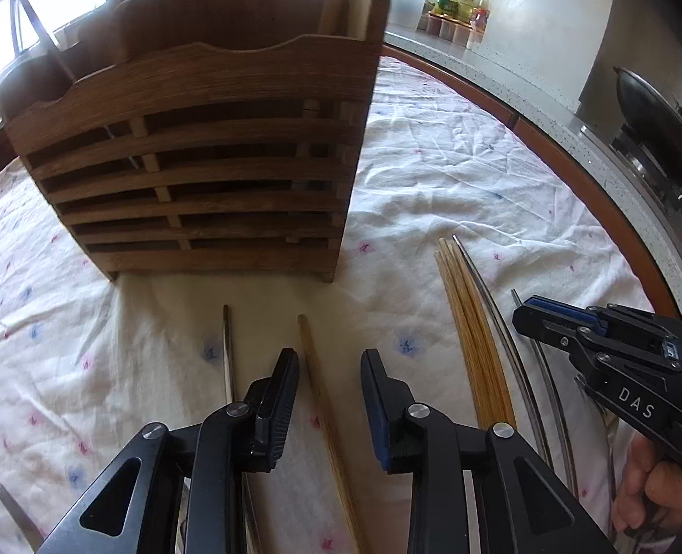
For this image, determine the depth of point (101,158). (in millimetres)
That's 69 millimetres.
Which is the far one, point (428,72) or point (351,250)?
Point (428,72), by depth.
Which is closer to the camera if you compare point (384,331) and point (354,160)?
Point (354,160), by the look of it.
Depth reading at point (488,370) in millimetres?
It's 132 millimetres away.
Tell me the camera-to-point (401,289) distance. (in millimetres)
About 153 millimetres.
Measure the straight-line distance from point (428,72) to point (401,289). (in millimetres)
My estimate is 551 millimetres.
